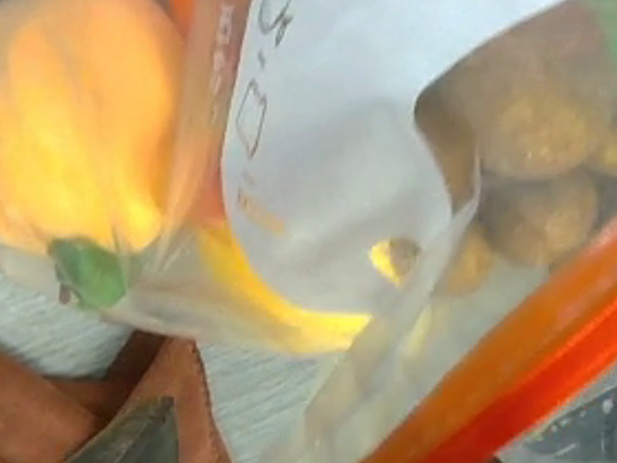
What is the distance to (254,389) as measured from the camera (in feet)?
1.195

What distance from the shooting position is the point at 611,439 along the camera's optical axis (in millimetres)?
486

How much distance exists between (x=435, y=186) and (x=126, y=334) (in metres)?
0.230

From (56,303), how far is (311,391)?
12.3cm

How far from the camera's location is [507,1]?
0.125 metres

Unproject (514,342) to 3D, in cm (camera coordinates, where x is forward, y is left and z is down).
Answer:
(9.9, -2.4, 1.3)

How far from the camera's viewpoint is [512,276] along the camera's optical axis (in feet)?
0.344

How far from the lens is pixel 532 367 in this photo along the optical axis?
0.096 meters

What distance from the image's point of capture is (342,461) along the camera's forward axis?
111 millimetres

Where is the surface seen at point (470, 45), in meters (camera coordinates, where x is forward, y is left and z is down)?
(0.123, -0.022, -0.026)

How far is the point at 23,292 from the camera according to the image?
308 millimetres

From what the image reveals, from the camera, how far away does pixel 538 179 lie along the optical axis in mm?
110

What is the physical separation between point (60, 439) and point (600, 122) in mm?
248

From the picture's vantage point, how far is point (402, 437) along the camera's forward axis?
105 mm

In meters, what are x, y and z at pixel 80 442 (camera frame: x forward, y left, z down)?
(0.307, 0.083, 0.076)
